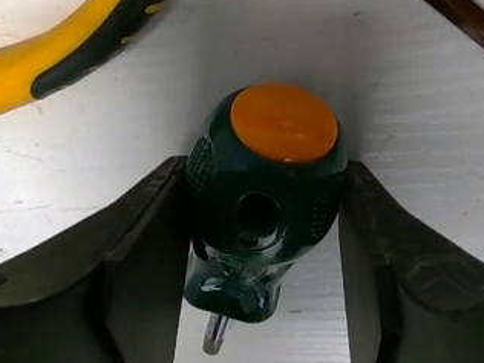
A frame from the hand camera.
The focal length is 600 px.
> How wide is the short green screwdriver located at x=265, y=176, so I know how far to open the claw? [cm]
3.1
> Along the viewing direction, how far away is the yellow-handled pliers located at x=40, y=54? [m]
0.126
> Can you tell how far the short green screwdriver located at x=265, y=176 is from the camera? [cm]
11.9
